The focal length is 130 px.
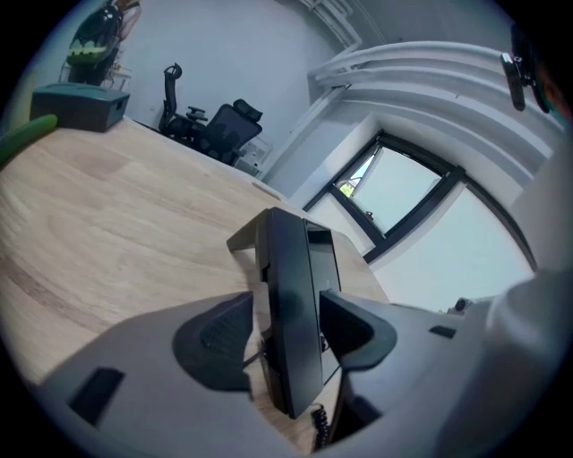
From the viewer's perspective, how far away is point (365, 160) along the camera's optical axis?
1285 millimetres

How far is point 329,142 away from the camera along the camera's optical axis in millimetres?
1275

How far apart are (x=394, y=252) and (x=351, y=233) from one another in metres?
0.401

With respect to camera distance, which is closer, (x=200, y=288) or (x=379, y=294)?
(x=200, y=288)

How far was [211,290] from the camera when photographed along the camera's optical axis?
0.123m

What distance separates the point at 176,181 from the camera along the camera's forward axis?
0.611ft

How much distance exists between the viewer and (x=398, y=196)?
1036mm

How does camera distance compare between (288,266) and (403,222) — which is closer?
(288,266)

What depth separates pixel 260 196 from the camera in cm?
37.0

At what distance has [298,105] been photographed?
1.596m

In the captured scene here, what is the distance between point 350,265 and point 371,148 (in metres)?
1.382

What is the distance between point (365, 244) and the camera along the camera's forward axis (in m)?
1.025

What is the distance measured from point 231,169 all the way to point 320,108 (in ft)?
5.697

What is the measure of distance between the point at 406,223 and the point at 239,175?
3.507 feet

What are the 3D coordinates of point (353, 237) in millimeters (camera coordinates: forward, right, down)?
(1135, 594, 94)

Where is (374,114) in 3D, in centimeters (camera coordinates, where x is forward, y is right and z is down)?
(97.1, 87.8, -112.4)

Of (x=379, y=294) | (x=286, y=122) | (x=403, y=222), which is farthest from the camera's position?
(x=286, y=122)
